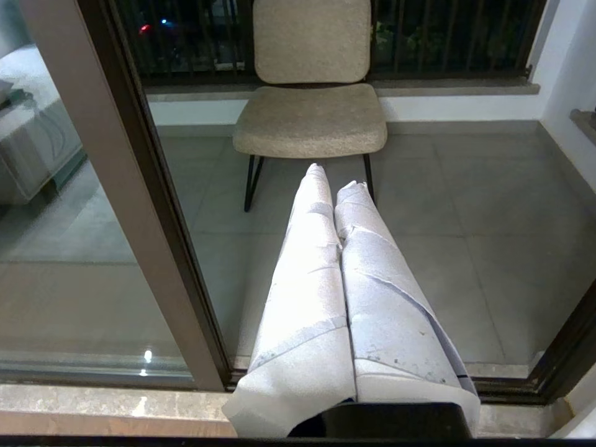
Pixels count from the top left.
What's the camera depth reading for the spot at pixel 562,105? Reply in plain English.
The picture puts the spot at pixel 562,105 at a depth of 185 cm.
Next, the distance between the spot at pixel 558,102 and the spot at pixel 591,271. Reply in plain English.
The vector from the spot at pixel 558,102 to the spot at pixel 591,271 has a length of 88 cm.
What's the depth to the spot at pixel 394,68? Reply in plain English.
In camera coordinates, the spot at pixel 394,68 has a depth of 204 cm.
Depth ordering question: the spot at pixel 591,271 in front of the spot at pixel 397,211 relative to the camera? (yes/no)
yes
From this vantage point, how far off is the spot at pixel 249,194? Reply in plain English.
From the lens, the spot at pixel 249,194 is about 182 cm away.
